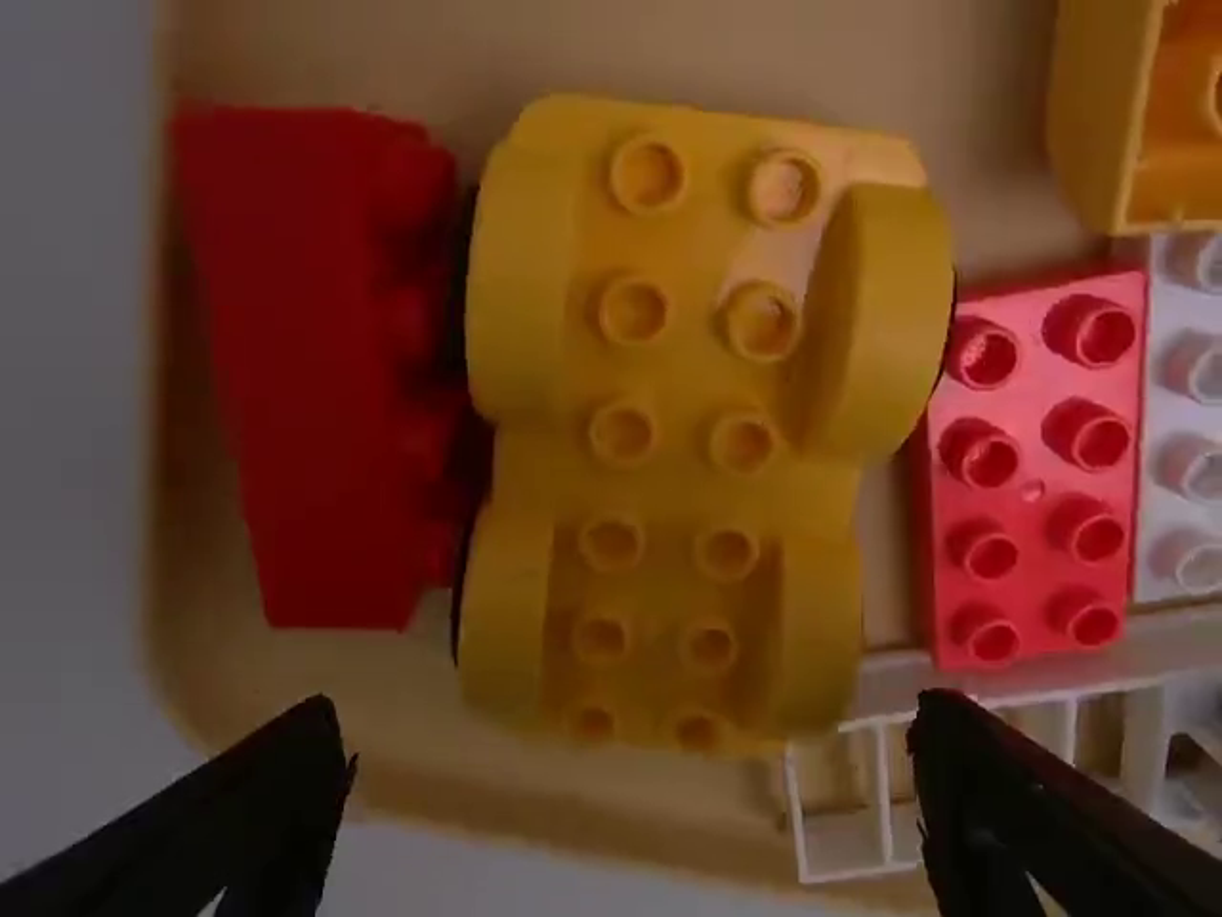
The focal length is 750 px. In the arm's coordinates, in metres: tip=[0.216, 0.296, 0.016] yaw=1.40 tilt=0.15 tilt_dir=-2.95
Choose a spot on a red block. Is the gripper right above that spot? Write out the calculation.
Red block: at (308, 365)
Going straight down, the gripper lands at: (636, 664)
Offset right in the picture ≈ -0.038 m
Offset up in the picture ≈ 0.047 m
Picture right, in the arm's axes = (cos(yaw), sin(yaw)) = (cos(1.40), sin(1.40)) = (0.170, 0.985)
Picture up, in the arm's axes = (-sin(yaw), cos(yaw)) = (-0.985, 0.170)
Move = offset right * picture right + offset up * picture up = -0.038 * (0.170, 0.985) + 0.047 * (-0.985, 0.170) = (-0.053, -0.029) m
Target = tip + move = (0.216, 0.296) + (-0.053, -0.029) = (0.163, 0.267) m
Length of the move = sqrt((-0.053)^2 + (-0.029)^2) = 0.060 m
Lined up (within 0.02 m)? 0.060 >= 0.02, so no
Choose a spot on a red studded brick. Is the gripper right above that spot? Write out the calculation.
Red studded brick: at (1041, 469)
Going straight down, the gripper lands at: (636, 664)
Offset right in the picture ≈ 0.062 m
Offset up in the picture ≈ 0.026 m
Picture right, in the arm's axes = (cos(yaw), sin(yaw)) = (cos(1.40), sin(1.40)) = (0.170, 0.985)
Picture up, in the arm's axes = (-sin(yaw), cos(yaw)) = (-0.985, 0.170)
Move = offset right * picture right + offset up * picture up = 0.062 * (0.170, 0.985) + 0.026 * (-0.985, 0.170) = (-0.015, 0.065) m
Target = tip + move = (0.216, 0.296) + (-0.015, 0.065) = (0.201, 0.361) m
Length of the move = sqrt((-0.015)^2 + 0.065^2) = 0.067 m
Lined up (within 0.02 m)? 0.067 >= 0.02, so no
